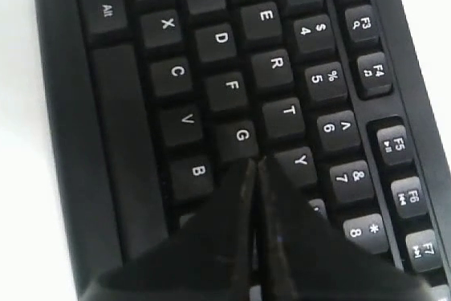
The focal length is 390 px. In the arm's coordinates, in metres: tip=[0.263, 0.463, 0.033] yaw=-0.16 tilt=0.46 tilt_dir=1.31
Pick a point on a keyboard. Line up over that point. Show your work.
Keyboard: pixel (221, 41)
Going straight down, the gripper lands at: (250, 196)
Offset right in the picture: about -0.013 m
Offset up in the picture: about 0.057 m
Picture right, in the arm's axes = (cos(yaw), sin(yaw)) = (cos(-0.16), sin(-0.16)) = (0.987, -0.159)
Picture up, in the arm's axes = (-sin(yaw), cos(yaw)) = (0.159, 0.987)
Move = offset right * picture right + offset up * picture up = -0.013 * (0.987, -0.159) + 0.057 * (0.159, 0.987) = (-0.004, 0.058) m
Target = tip + move = (0.263, 0.463) + (-0.004, 0.058) = (0.259, 0.521) m
Distance to move = sqrt((-0.004)^2 + 0.058^2) = 0.058 m
Lined up before the move (within 0.02 m)? 0.058 >= 0.02, so no
